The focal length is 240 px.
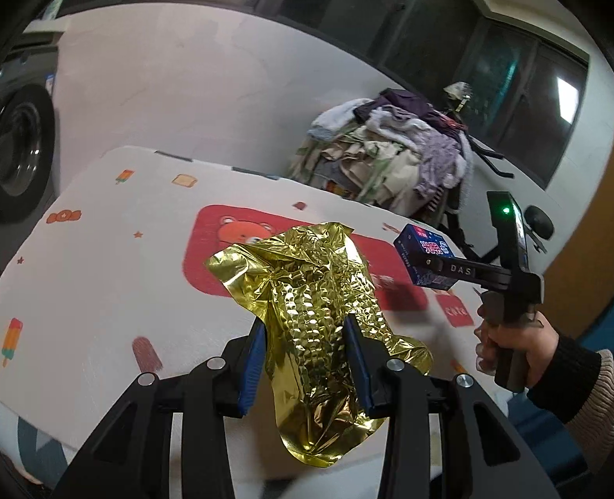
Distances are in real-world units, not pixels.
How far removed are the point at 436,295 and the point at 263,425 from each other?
0.376m

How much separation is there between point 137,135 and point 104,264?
0.923 metres

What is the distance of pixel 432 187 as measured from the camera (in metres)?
0.802

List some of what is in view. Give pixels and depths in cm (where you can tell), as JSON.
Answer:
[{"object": "crumpled gold foil wrapper", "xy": [318, 322], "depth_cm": 12.1}, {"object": "red panel", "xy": [212, 247]}]

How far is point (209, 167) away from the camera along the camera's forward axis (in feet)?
1.487

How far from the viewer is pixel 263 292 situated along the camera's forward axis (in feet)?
0.420

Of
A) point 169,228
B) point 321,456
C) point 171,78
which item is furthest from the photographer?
point 171,78

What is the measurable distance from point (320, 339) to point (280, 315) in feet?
0.080

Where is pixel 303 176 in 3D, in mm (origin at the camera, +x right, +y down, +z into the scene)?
(-15, -350, 1113)

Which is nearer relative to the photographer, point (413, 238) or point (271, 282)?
point (271, 282)

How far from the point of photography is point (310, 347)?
0.113m

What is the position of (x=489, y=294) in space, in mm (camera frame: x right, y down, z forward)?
(205, 48, 209)

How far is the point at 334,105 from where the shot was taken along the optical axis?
1064mm

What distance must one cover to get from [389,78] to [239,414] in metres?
1.497

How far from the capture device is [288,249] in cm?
14.4

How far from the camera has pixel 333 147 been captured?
976 mm

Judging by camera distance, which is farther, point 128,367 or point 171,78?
point 171,78

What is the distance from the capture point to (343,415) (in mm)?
94
